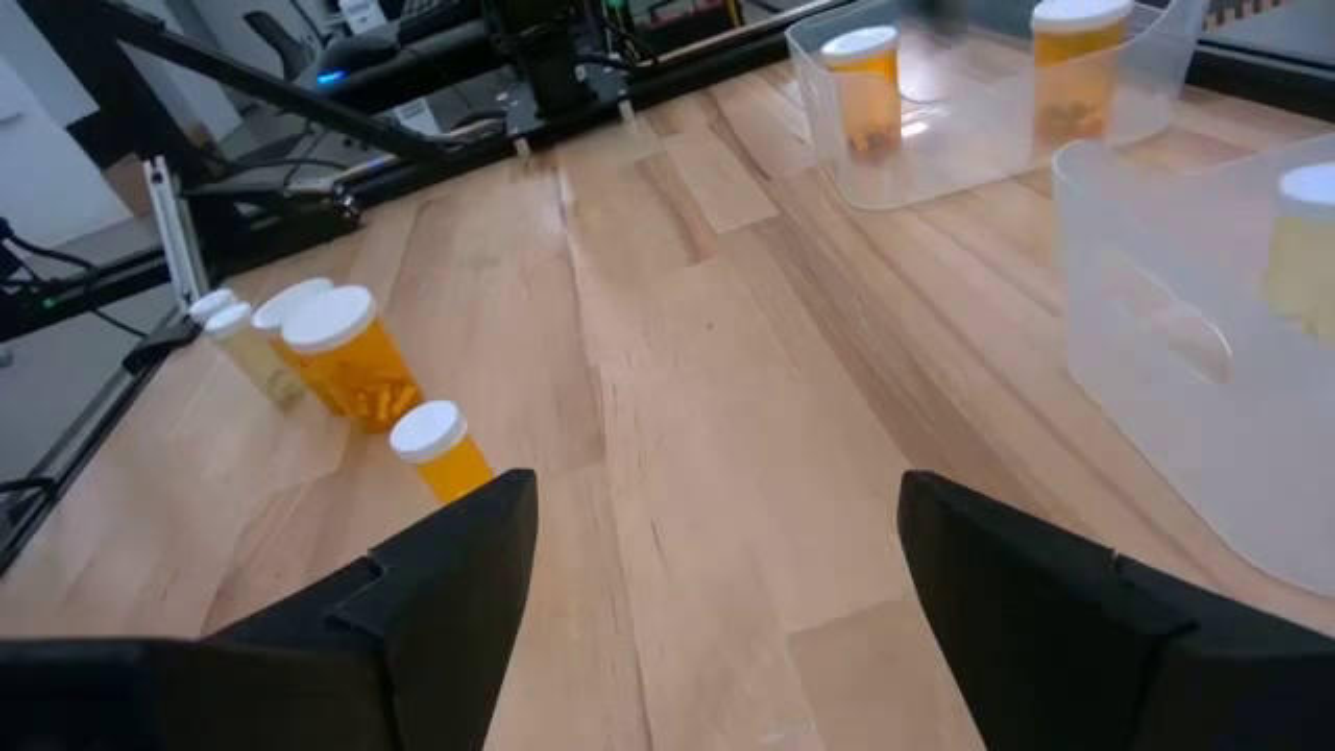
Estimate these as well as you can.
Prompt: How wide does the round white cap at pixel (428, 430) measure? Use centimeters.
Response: About 2.5 cm, judging by the image.

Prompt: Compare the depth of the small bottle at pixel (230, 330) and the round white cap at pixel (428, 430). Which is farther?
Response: Probably the small bottle.

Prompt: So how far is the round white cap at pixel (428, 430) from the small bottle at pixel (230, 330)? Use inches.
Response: That's roughly 8.8 in.

